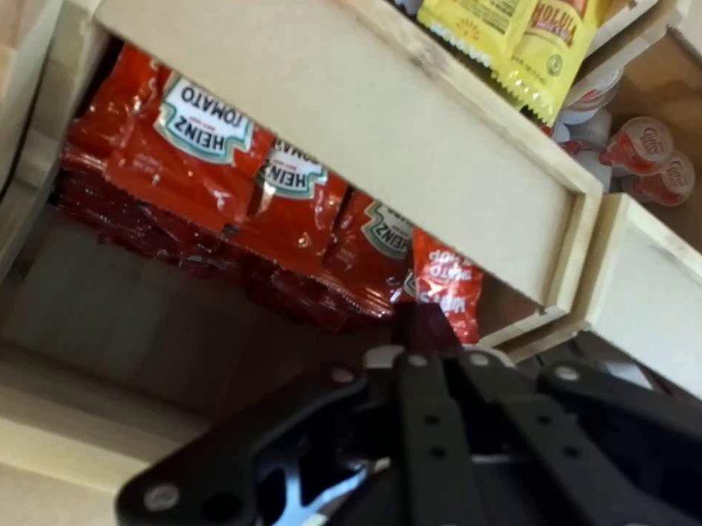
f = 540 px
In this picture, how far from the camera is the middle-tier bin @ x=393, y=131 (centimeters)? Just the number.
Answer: 14.1
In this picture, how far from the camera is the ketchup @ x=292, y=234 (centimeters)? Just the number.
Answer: 15.6
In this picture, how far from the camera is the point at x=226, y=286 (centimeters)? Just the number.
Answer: 27.1
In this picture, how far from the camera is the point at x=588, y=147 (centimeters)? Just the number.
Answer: 31.5
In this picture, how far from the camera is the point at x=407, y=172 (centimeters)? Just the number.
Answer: 14.3
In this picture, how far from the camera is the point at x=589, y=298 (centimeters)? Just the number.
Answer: 17.5
